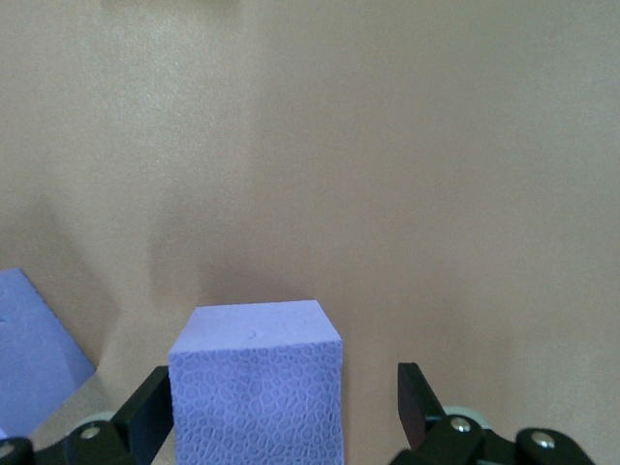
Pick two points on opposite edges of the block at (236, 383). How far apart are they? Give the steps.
Physical size ≈ 5.6 cm
Edge pixels: (172, 384), (340, 382)
Apparent size = sqrt((340 - 172)^2 + (384 - 382)^2) = 168 px
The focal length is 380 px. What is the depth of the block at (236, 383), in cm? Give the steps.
Depth = focal length * physical size / apparent size = 380 * 5.6 / 168 = 12.7 cm
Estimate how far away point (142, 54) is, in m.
0.171
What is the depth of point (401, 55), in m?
0.188
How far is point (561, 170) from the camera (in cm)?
20.5
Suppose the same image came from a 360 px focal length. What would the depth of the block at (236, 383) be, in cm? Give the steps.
Depth = focal length * physical size / apparent size = 360 * 5.6 / 168 = 12.0 cm
